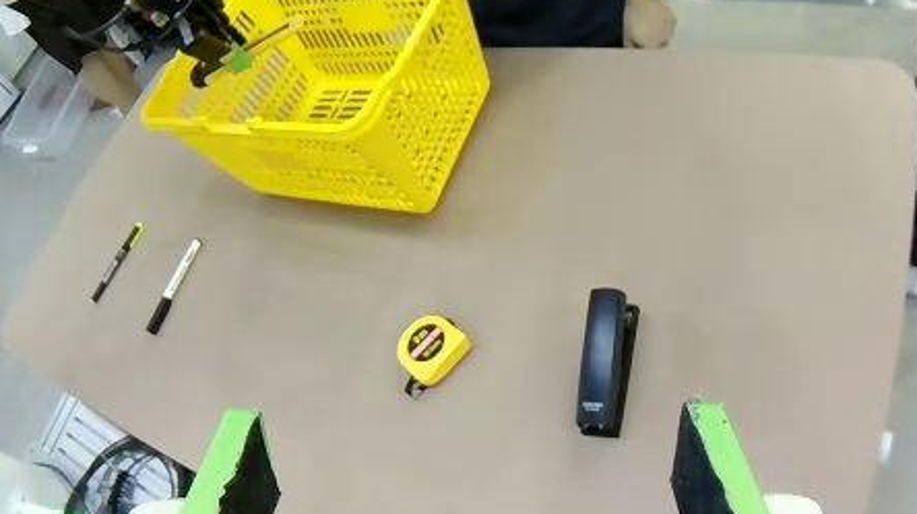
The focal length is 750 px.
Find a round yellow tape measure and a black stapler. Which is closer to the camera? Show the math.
Round yellow tape measure: pixel (432, 345), depth ~ 67.8 cm
Black stapler: pixel (612, 320), depth ~ 58.7 cm
Compare the depths: 58.7 < 67.8
Closer to the camera: black stapler
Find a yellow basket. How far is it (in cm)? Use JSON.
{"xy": [391, 79], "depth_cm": 65.3}
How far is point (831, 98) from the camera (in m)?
0.678
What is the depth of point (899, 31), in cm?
176.1
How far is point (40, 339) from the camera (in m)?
0.967
